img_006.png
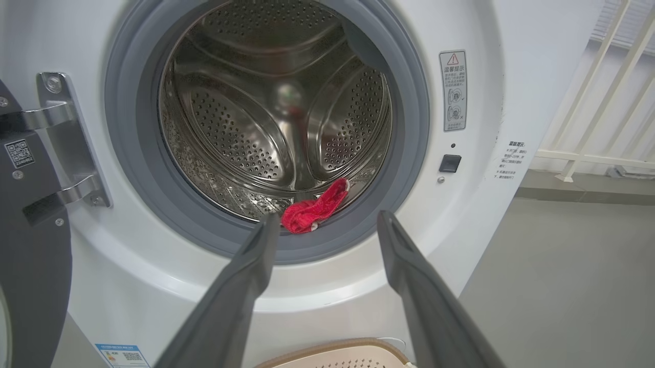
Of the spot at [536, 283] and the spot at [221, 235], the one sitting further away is the spot at [536, 283].
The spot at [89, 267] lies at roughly 0.303 m from the camera.
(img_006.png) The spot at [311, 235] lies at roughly 0.346 m from the camera.
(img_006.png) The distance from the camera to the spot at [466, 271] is 0.336 m.
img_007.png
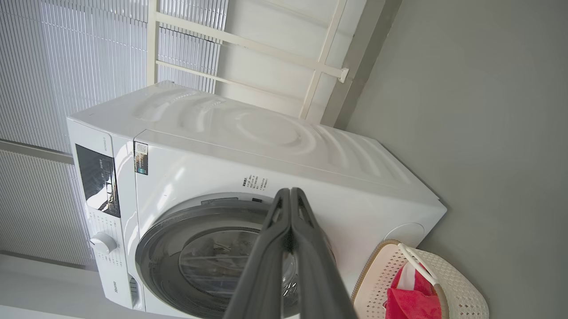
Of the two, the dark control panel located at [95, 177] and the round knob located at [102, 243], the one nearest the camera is the dark control panel.
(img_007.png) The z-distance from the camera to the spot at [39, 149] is 1.440 m.
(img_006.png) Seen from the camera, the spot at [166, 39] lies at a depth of 0.211 m.
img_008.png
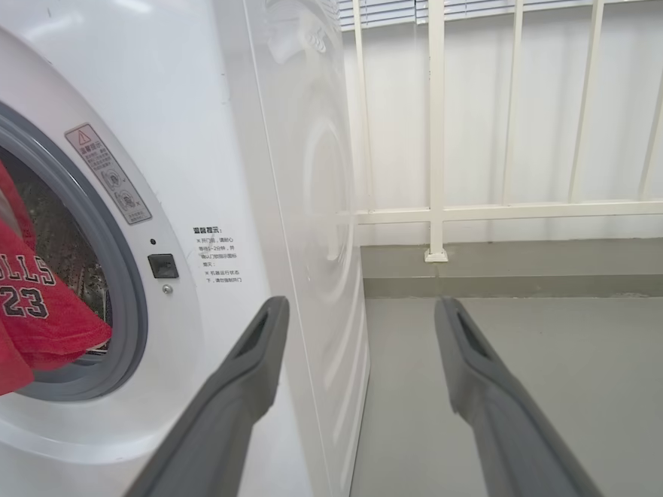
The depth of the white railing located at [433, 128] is 1.055 m.
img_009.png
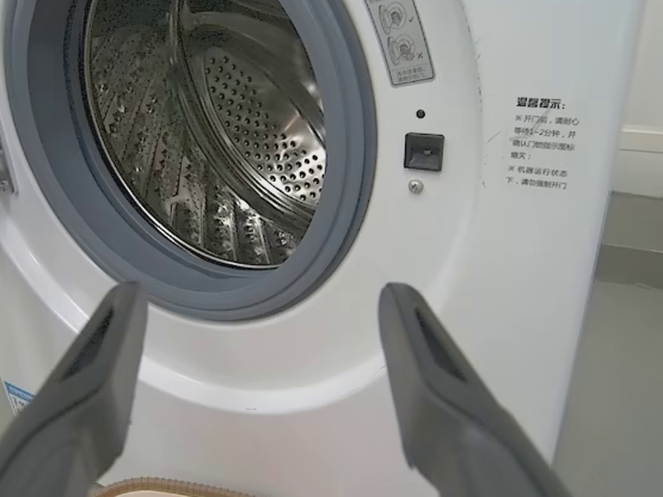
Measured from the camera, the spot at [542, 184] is 0.317 m away.
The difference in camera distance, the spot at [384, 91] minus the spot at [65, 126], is -0.163 m.
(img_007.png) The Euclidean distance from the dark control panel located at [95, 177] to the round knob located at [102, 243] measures 0.170 m.
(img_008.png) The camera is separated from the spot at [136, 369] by 0.375 m.
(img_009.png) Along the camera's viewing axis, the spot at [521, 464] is 0.074 m out.
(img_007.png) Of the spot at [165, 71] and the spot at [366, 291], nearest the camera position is the spot at [366, 291].
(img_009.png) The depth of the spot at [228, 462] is 0.522 m.
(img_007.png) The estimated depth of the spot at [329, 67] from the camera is 1.158 m.
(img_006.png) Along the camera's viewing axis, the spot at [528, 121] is 0.229 m out.
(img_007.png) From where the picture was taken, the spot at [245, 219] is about 0.448 m away.
